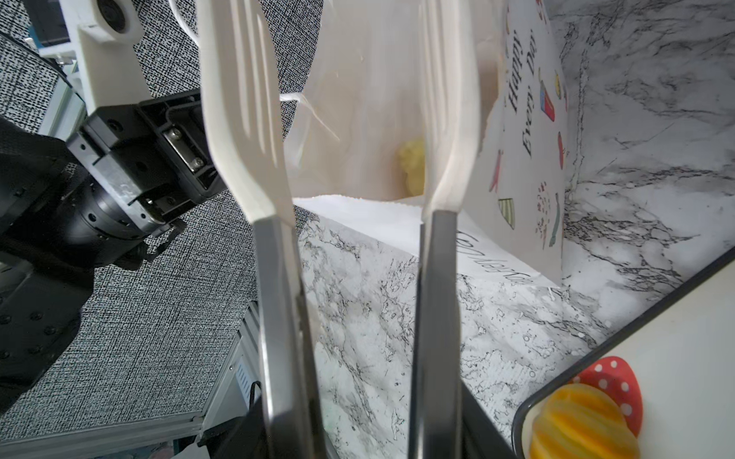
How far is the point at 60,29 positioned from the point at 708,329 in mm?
473

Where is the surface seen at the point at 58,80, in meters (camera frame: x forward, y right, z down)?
(0.374, -0.412, -0.187)

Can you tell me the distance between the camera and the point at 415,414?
0.063 m

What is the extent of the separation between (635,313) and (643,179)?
11.6 cm

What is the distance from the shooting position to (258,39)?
0.078m

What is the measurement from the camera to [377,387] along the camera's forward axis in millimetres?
411

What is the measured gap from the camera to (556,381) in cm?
26.7

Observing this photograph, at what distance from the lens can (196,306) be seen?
0.617m

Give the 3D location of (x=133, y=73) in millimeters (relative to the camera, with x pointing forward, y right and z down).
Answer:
(183, -152, -95)

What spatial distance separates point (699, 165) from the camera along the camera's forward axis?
0.245 meters

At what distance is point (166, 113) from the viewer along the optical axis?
17.4cm

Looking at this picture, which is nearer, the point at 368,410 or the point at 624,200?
the point at 624,200

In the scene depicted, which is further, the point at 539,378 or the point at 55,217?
the point at 539,378

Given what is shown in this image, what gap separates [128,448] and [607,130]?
95.7 cm

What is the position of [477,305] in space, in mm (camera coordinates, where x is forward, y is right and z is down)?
(345, 129, 82)

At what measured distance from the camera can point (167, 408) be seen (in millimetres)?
665

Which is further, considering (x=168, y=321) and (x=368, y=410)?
(x=168, y=321)

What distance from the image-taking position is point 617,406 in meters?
0.238

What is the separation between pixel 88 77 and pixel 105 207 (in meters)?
0.074

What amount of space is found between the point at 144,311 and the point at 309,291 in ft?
1.033

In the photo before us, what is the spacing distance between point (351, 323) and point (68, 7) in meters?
0.427

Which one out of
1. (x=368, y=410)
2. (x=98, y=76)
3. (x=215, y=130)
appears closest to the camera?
(x=215, y=130)

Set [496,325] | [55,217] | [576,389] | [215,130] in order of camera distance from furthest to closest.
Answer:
[496,325], [576,389], [55,217], [215,130]
